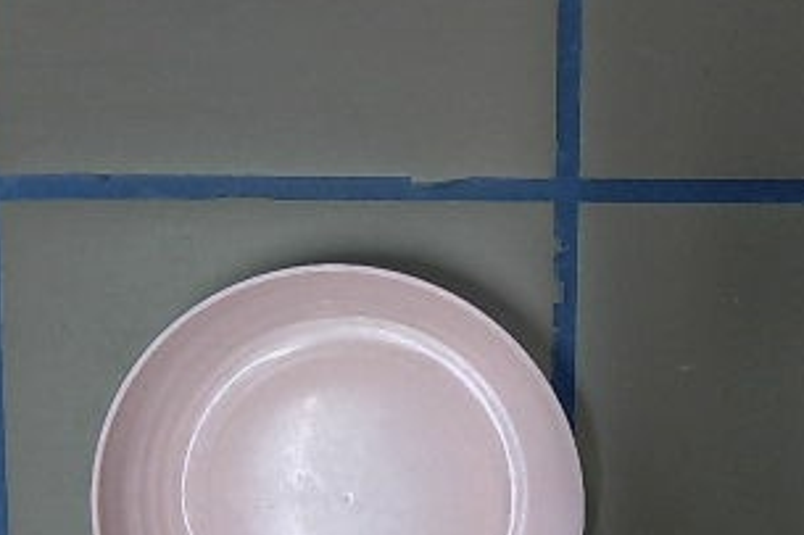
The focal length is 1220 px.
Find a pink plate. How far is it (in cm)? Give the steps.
Position in the image: (344, 496)
Endpoints: (93, 506), (581, 506)
Size in the image = 581 − 93 = 488 px
True size ≈ 20.4 cm
Distance from the camera = focal length × true size ÷ size in the image = 1220 × 20.4 ÷ 488 = 51.0 cm
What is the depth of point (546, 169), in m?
0.51
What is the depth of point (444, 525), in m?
0.53
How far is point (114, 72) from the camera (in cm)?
50.6
